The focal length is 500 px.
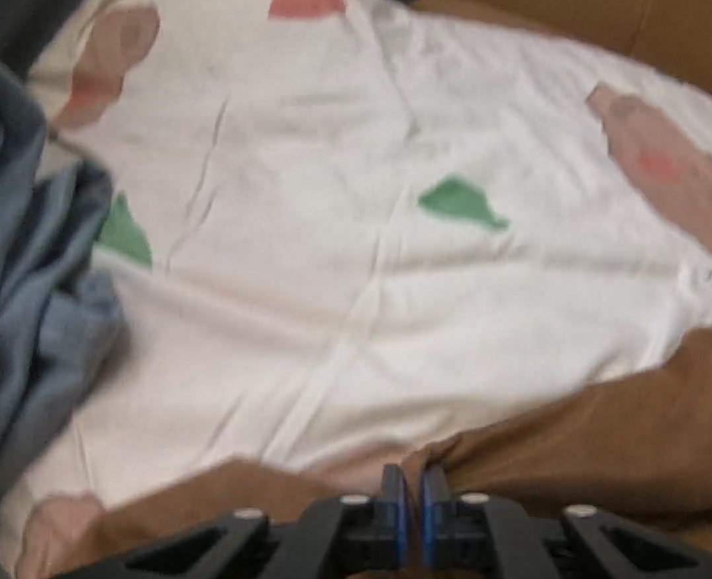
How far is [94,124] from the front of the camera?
31.9cm

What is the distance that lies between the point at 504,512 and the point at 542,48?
47.2 centimetres

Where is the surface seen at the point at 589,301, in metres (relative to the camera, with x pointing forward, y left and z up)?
(0.249, -0.127, -0.004)

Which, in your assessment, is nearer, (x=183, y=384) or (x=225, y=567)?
(x=225, y=567)

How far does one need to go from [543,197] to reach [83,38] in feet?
1.313

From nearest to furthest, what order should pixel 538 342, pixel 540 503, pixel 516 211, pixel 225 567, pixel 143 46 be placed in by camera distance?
1. pixel 225 567
2. pixel 540 503
3. pixel 538 342
4. pixel 516 211
5. pixel 143 46

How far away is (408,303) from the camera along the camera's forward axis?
0.797 ft

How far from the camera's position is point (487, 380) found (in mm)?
215

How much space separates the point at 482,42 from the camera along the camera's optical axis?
421 millimetres

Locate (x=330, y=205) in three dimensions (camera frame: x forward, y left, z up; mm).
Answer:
(281, 15, 49)

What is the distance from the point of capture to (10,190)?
8.52 inches

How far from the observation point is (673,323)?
240 mm

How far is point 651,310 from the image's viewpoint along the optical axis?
0.808ft

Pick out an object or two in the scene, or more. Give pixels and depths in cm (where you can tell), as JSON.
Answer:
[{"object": "cream bedsheet", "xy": [346, 157], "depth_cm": 30.6}, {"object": "brown T-shirt", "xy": [677, 423]}]

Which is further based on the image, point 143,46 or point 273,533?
point 143,46

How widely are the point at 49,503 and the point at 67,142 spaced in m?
0.251

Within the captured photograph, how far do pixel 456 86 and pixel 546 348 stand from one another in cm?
23.6

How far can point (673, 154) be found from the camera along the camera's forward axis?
0.346 m
